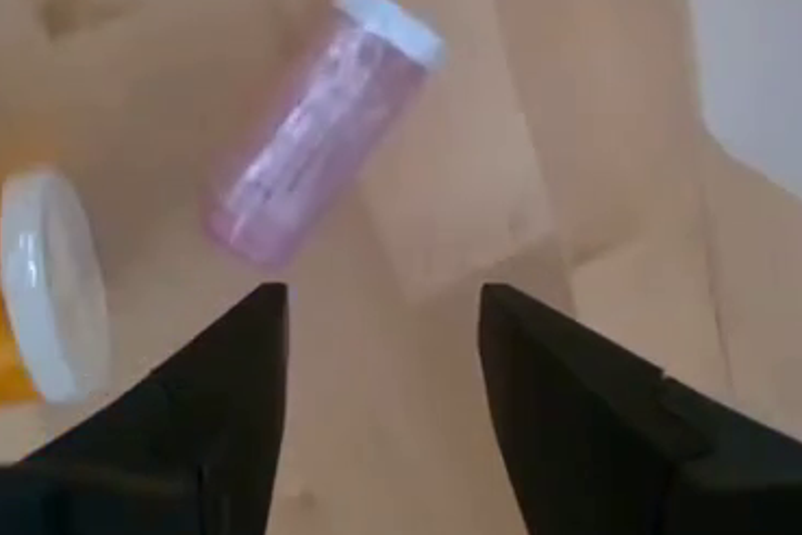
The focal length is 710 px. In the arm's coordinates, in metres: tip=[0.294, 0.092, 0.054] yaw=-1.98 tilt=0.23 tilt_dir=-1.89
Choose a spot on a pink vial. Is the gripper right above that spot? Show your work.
Pink vial: pixel (316, 127)
Spot straight below the gripper: (316, 178)
Gap right in the picture: about -0.003 m
Gap up in the picture: about 0.017 m
Picture right, in the arm's axes = (cos(yaw), sin(yaw)) = (cos(-1.98), sin(-1.98)) = (-0.398, -0.917)
Picture up, in the arm's axes = (-sin(yaw), cos(yaw)) = (0.917, -0.398)
Move = gap right * picture right + gap up * picture up = -0.003 * (-0.398, -0.917) + 0.017 * (0.917, -0.398) = (0.017, -0.004) m
Target = tip + move = (0.294, 0.092) + (0.017, -0.004) = (0.311, 0.088) m
Distance to move = sqrt(0.017^2 + (-0.004)^2) = 0.017 m
Lined up (within 0.02 m)? 0.017 < 0.02, so yes
